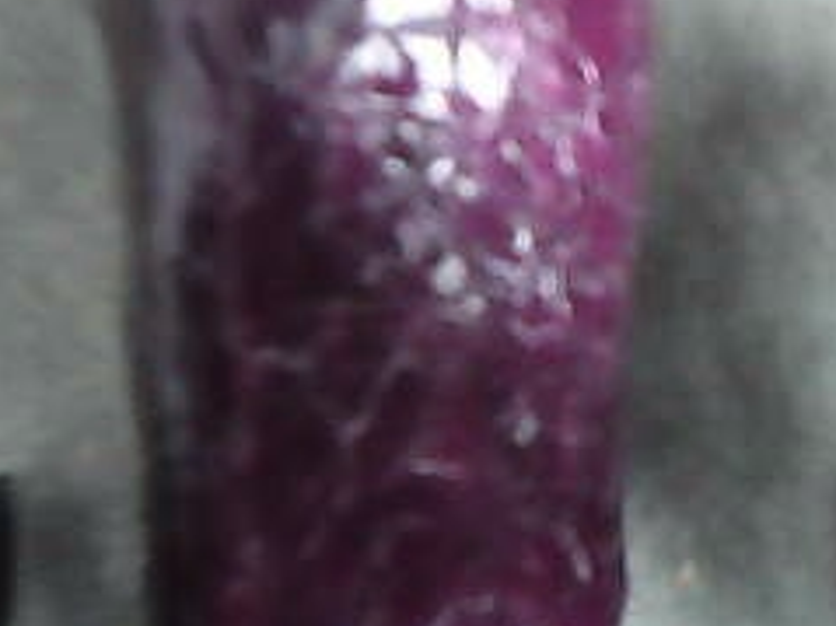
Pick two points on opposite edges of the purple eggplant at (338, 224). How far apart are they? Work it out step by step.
True span ≈ 3.5 cm
Opposite edges: (139, 234), (638, 211)
Apparent span = √((638 - 139)² + (234 - 211)²) = 500 px
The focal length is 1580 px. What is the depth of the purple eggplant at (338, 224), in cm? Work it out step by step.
Distance from the camera = focal length · true span / apparent span = 1580 · 3.5 / 500 = 11.1 cm
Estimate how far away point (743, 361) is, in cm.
14.3
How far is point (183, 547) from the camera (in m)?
0.11
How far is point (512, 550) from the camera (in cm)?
10.6
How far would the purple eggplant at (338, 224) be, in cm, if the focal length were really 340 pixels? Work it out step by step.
Distance from the camera = focal length · true span / apparent span = 340 · 3.5 / 500 = 2.4 cm
